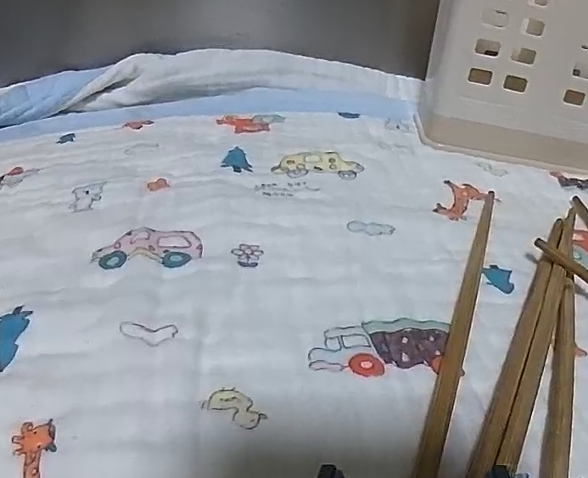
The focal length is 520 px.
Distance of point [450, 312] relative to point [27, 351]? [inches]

That's roughly 6.6 inches.

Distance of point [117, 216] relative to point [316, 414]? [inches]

That's roughly 5.9 inches.

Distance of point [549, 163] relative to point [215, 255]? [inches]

That's roughly 8.9 inches.

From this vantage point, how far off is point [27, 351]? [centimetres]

It's roughly 18.0 centimetres from the lens.

